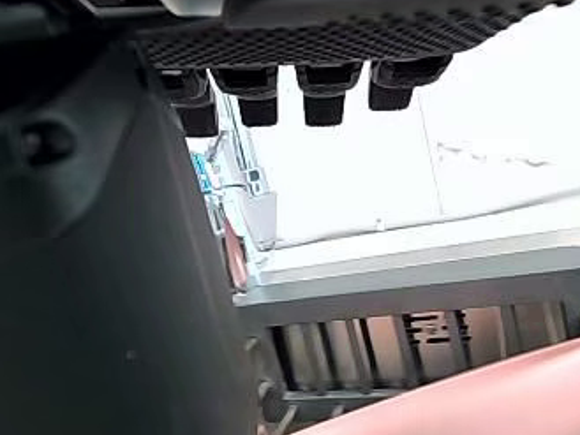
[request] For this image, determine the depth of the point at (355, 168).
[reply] 45.8 centimeters
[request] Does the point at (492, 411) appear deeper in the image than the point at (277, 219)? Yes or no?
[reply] no
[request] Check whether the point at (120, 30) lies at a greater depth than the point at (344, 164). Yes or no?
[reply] no
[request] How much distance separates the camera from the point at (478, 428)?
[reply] 13.3 centimeters
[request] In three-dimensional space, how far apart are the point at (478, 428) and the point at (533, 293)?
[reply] 14.5 centimeters
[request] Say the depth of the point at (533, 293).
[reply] 25.8 centimeters
